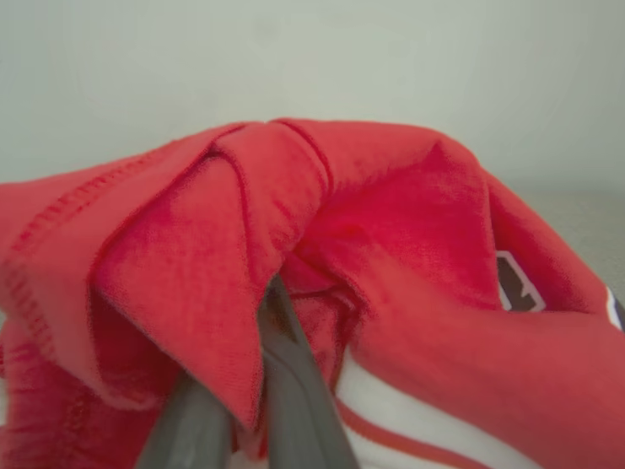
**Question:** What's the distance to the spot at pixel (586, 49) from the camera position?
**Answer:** 48.2 cm

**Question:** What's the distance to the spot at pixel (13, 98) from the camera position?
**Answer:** 32.5 cm

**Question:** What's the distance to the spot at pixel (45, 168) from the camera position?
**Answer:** 37.4 cm

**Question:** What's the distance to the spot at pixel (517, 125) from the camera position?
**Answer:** 53.1 cm

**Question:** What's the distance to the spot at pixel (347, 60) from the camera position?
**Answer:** 40.8 cm

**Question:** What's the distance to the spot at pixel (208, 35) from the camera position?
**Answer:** 34.9 cm

